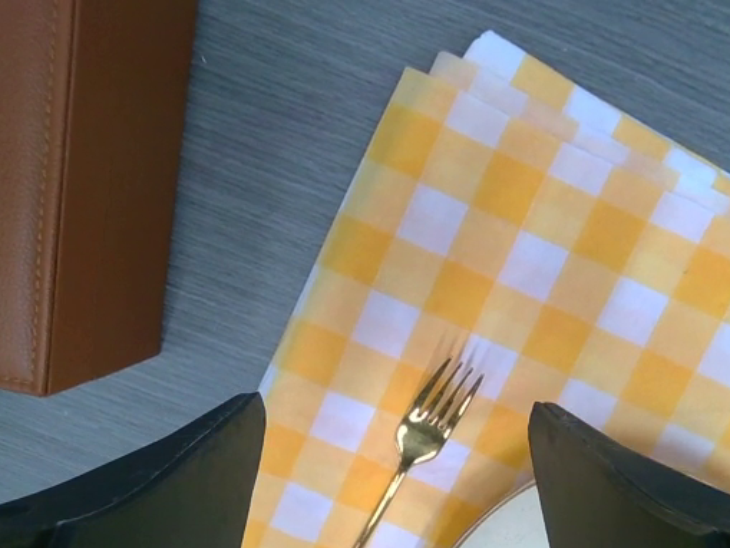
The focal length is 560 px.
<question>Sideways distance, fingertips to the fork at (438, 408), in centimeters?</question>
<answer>1.9 cm to the right</answer>
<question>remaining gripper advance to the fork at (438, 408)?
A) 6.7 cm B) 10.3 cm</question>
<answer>A</answer>
